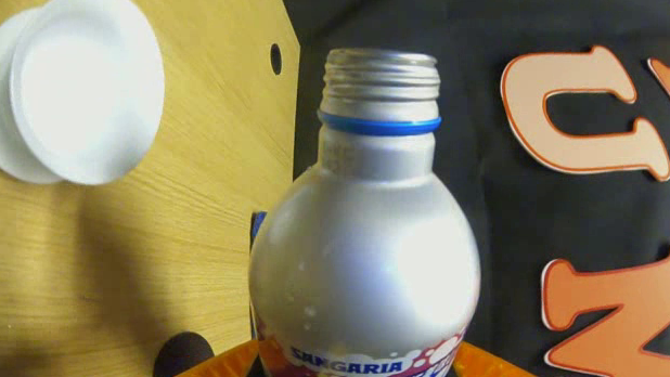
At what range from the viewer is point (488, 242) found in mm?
441

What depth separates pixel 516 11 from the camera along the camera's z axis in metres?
0.573

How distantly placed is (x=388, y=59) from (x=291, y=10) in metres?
0.753

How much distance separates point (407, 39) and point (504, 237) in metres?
0.445

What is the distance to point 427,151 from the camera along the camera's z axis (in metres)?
0.081

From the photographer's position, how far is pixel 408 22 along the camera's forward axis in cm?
61.6

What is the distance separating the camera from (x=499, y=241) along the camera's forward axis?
43.7 centimetres

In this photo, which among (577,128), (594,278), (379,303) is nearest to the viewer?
(379,303)

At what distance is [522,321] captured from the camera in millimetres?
390

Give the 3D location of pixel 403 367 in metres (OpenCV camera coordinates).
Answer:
(0.017, 0.052, 0.077)

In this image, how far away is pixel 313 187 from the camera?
0.084 metres

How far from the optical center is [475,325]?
409 mm

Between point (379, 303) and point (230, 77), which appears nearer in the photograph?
point (379, 303)

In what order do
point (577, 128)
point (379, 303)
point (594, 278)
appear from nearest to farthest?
1. point (379, 303)
2. point (594, 278)
3. point (577, 128)

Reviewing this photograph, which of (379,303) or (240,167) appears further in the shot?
(240,167)

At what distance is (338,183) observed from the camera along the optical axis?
82 mm

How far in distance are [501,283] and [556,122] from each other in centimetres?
30.3

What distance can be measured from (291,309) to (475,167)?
1.528 feet

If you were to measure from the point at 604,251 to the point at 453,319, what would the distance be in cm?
47.5

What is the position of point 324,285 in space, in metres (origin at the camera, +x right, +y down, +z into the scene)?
(-0.002, 0.024, 0.074)

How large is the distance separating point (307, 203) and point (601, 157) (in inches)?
21.65

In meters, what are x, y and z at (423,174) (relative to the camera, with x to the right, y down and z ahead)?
(0.022, -0.004, 0.084)
